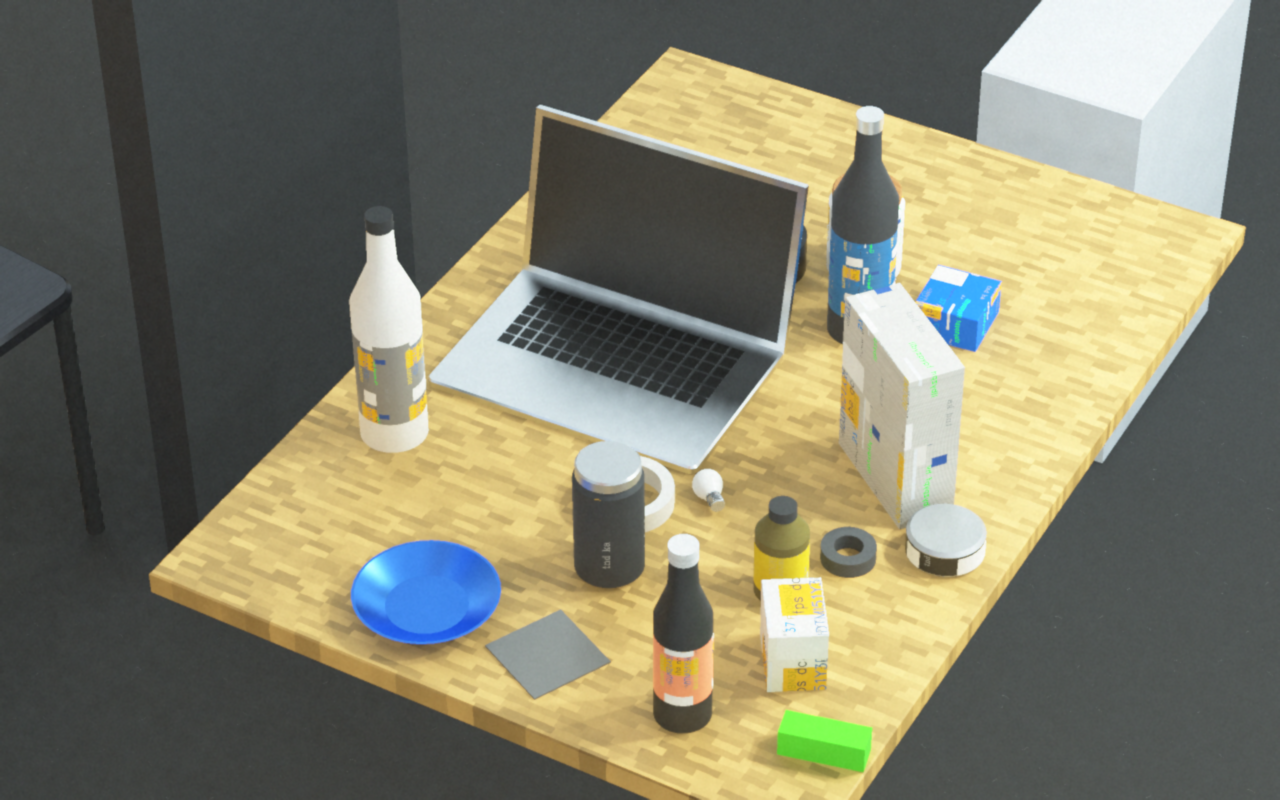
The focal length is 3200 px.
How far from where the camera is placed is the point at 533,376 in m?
3.622

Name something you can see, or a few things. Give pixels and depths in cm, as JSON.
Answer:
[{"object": "bottle", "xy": [388, 344], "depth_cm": 344.2}, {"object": "jar", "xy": [608, 514], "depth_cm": 329.7}]

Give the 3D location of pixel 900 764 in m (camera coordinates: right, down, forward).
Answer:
(0.362, 0.506, 4.437)

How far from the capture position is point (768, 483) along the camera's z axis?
3499 millimetres

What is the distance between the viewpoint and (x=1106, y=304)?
3.735m

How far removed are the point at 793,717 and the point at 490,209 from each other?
7.748 ft

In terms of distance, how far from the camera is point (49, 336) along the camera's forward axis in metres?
5.167

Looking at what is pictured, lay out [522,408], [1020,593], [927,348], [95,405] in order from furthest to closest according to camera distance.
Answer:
[95,405], [1020,593], [522,408], [927,348]

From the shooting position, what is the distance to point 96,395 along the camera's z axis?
505.3cm

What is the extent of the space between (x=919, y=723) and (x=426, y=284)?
1.249m

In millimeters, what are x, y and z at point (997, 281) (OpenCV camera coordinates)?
(413, -137, 3693)

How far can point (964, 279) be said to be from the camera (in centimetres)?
369.6

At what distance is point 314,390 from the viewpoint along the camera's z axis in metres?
4.864

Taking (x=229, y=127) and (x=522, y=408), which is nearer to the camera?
(x=522, y=408)

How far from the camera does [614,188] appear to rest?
3.668 meters

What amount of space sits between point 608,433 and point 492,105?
2.192m

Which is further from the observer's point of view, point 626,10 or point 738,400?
point 626,10

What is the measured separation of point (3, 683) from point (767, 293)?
150.6 centimetres
